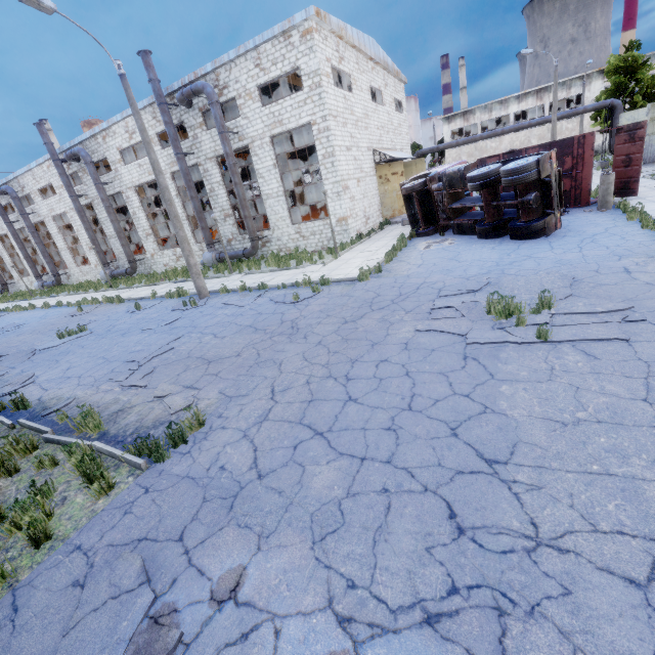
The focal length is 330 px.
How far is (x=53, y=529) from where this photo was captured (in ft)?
13.5

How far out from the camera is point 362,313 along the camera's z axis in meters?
8.77

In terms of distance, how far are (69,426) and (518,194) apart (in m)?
14.9

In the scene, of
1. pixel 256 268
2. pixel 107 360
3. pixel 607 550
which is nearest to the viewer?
pixel 607 550

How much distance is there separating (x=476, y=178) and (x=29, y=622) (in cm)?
1535

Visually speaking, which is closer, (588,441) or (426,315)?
(588,441)

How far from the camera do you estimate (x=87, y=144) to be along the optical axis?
25938 mm

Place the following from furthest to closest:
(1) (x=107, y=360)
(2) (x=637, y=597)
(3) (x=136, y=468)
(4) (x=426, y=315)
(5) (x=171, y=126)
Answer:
(5) (x=171, y=126), (1) (x=107, y=360), (4) (x=426, y=315), (3) (x=136, y=468), (2) (x=637, y=597)

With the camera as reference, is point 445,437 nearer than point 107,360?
Yes

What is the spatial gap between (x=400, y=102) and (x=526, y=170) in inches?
972

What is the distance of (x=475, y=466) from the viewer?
364cm

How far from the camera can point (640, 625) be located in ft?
7.25

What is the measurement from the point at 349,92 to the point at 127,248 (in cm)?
2114

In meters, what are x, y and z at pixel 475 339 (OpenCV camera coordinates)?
(2.73, 0.22, 6.04)

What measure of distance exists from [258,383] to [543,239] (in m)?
11.3

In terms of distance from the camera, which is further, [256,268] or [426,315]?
[256,268]

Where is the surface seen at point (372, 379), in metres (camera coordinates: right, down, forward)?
(0.78, 0.90, 5.72)

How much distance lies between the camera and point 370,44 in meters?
22.3

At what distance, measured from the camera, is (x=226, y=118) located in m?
29.4

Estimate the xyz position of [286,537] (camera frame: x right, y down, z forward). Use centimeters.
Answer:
(-42, 215, 334)

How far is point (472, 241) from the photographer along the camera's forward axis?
14.0m

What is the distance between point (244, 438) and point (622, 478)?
14.8 ft

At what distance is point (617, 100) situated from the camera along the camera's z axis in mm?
27359
